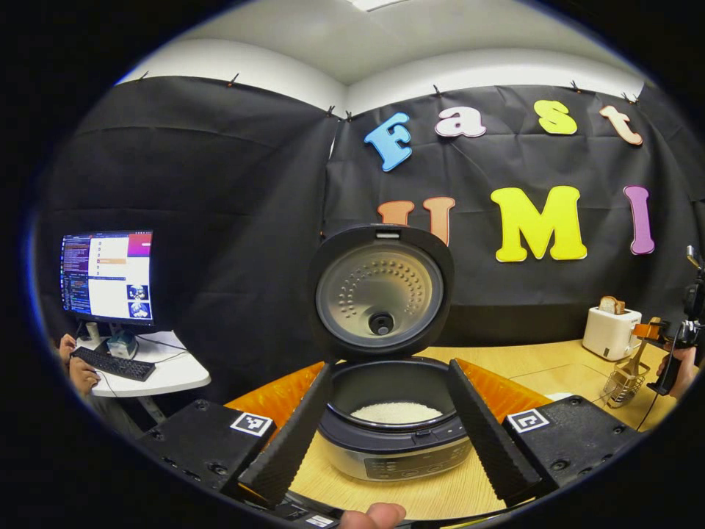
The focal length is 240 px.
[INFO] camera range to point (414, 121) (inches): 33.2
[INFO] camera range to the open rice cooker @ (393, 411) (inches): 12.1
[INFO] camera range to point (372, 142) (inches): 38.0
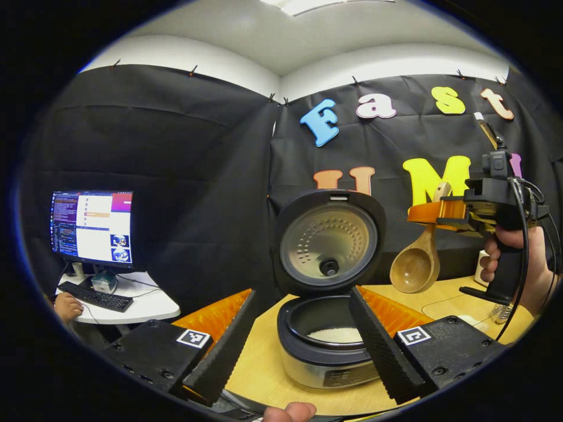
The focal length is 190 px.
[INFO] camera range to the worktop @ (447, 293) (inches): 16.1
[INFO] camera range to the lid @ (330, 242) (inches): 13.2
[INFO] camera range to the cooker @ (330, 328) (inches): 12.5
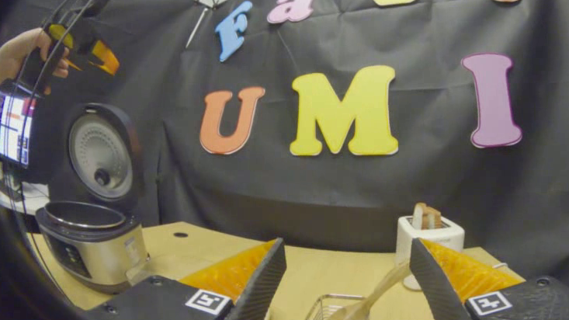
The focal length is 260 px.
[INFO] camera range to point (313, 199) (inches): 31.2
[INFO] camera range to the wooden spoon @ (371, 300) (inches): 10.6
[INFO] camera range to point (372, 78) (inches): 28.4
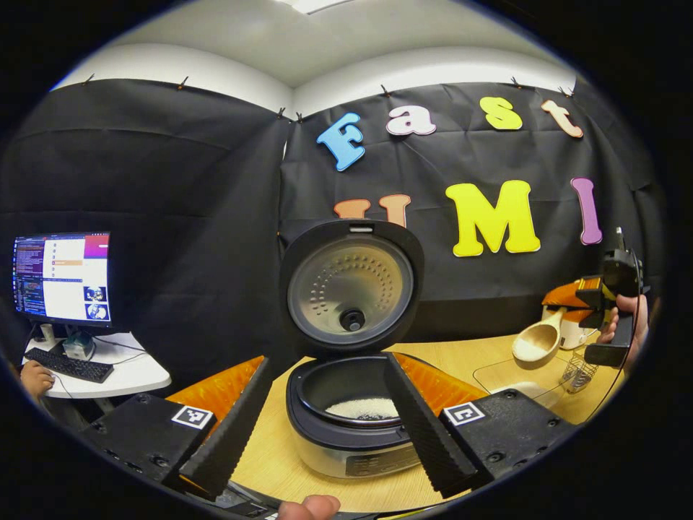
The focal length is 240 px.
[INFO] camera range to point (386, 181) (inches): 33.5
[INFO] camera range to the rice cooker @ (352, 433) (inches): 6.8
[INFO] camera range to point (403, 412) (inches): 3.7
